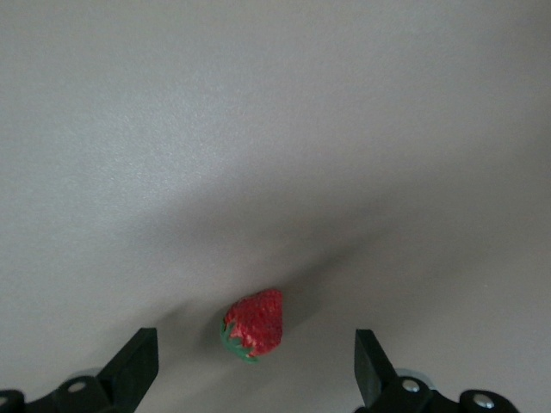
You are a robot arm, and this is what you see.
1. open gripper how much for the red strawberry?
3.2 centimeters
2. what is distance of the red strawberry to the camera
16.9 centimeters
